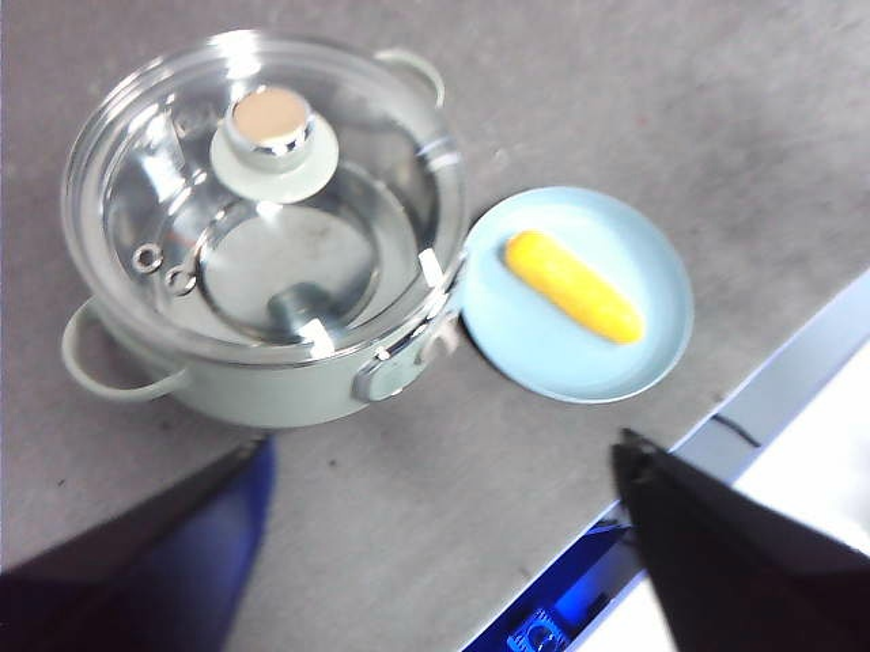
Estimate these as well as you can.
**Question:** Relative to the yellow corn, is the gripper on the right or the left in this photo?
**Answer:** left

**Question:** Does the lid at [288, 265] have to shift right or left so it's in the horizontal middle of the photo?
**Answer:** right

